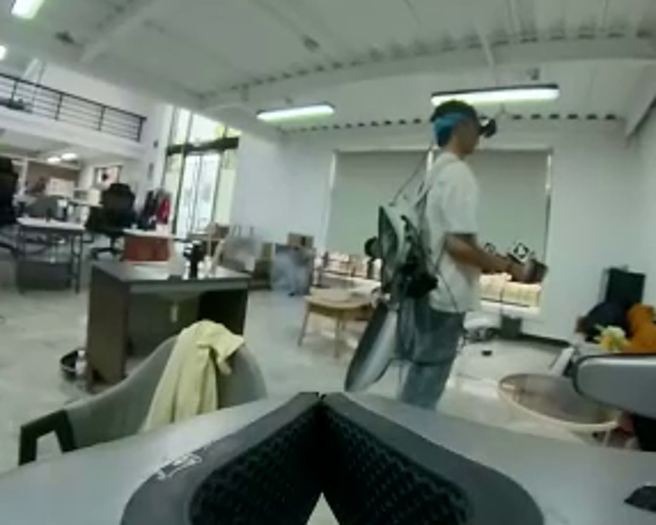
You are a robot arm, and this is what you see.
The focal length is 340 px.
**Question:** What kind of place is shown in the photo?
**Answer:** It is a large, bright indoor workspace with white walls, desks and chairs.

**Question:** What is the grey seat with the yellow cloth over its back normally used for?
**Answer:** It is a chair, used for sitting on.

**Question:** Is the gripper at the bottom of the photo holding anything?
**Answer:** No, nothing can be seen held in the gripper.

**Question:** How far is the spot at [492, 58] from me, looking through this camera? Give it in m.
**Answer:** 2.34 m

